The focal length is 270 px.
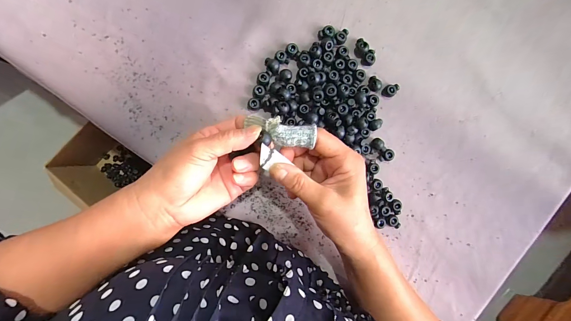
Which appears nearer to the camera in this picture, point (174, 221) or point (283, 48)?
point (174, 221)

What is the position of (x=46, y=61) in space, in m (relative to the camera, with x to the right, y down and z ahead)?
(-0.286, -0.119, 0.320)

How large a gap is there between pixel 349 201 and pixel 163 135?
0.236 m

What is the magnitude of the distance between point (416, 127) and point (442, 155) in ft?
0.163

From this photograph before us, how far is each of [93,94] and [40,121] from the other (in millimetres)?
826

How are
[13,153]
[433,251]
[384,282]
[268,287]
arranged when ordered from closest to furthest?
[268,287] → [384,282] → [433,251] → [13,153]

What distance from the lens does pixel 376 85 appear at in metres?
0.337

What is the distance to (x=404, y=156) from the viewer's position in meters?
0.350

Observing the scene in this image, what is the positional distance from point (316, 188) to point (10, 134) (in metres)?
1.117

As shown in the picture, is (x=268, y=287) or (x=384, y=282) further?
(x=384, y=282)

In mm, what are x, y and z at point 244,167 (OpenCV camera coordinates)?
(-38, 6, 247)

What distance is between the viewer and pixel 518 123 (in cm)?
36.0

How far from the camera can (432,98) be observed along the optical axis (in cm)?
35.7

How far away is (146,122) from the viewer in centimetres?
32.6

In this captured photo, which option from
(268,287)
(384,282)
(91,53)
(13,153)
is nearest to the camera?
(268,287)

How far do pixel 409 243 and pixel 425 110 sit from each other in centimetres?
17.8

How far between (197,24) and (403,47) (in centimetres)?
27.0

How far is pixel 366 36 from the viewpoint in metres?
0.346

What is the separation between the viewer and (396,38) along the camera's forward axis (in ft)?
1.169

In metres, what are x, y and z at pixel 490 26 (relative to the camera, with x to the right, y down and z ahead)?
(0.284, -0.186, 0.370)

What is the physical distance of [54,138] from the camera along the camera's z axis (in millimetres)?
931

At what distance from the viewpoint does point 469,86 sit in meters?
0.357

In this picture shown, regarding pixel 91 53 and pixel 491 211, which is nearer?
pixel 91 53
